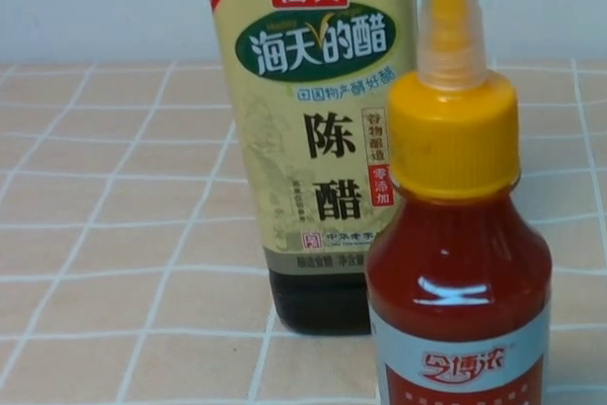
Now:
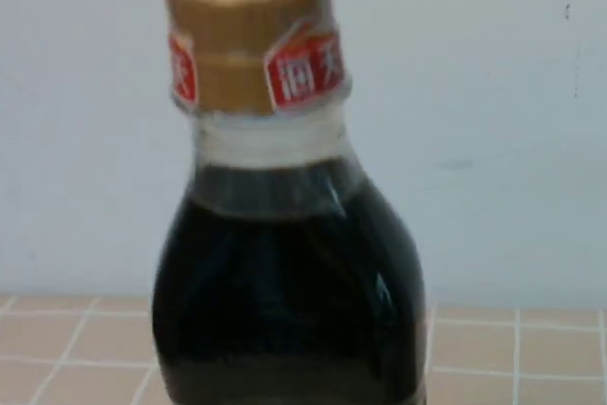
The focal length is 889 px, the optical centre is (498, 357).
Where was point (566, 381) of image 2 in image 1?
[541, 107]
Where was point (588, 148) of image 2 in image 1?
out of view
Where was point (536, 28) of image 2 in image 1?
out of view
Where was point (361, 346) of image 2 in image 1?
out of view
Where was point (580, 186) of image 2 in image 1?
out of view
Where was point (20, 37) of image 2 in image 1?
out of view
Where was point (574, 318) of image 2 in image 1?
[548, 64]
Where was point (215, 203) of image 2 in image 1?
out of view
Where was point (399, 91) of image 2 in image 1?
out of view
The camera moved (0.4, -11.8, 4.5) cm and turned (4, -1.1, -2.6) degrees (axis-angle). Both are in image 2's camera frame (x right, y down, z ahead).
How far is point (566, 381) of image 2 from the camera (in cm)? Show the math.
Match in image 1: (541, 107)
Lens distortion: small
Corrected for the turn = (541, 107) rotated by (-4, 1.1, 2.6) degrees = (567, 175)
Parallax in y = 175 - 381 = -206 px
Pixels from centre = 175 - 357 = -182 px
Depth = (focal length · move down - pixels from centre · move ahead) / parallax = (889 · (-11.8) - (-182) · 4.5) / (-206) = (-10490.2 - (-819)) / (-206) = -9671.2 / (-206) = 46.9 cm
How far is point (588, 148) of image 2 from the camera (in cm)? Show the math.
Match in image 1: out of view, so can't triangulate
Depth ≈ 46.2 cm
